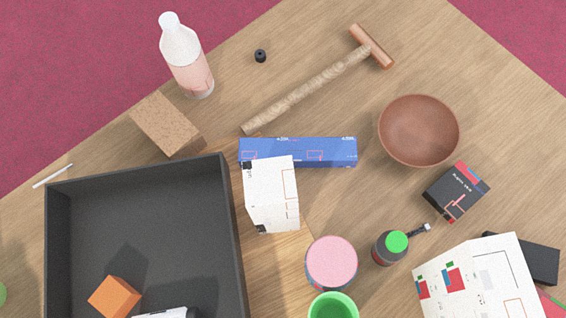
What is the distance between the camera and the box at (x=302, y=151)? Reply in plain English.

The depth of the box at (x=302, y=151) is 0.80 m.

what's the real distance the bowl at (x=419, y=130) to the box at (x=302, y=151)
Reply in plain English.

The estimated distance from the box at (x=302, y=151) to the bowl at (x=419, y=130) is 0.22 m.

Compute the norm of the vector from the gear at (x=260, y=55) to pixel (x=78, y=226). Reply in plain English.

Pixel (x=78, y=226) lies at a distance from the gear at (x=260, y=55) of about 0.46 m.

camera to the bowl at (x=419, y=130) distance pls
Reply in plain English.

The range from the camera to the bowl at (x=419, y=130) is 0.84 m.

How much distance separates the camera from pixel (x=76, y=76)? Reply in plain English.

Seen from the camera, pixel (x=76, y=76) lies at a depth of 1.64 m.

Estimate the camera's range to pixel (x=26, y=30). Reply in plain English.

The range from the camera to pixel (x=26, y=30) is 1.72 m.

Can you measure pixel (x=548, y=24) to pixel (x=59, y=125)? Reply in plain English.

From pixel (x=548, y=24) to pixel (x=59, y=125) it is 1.75 m.

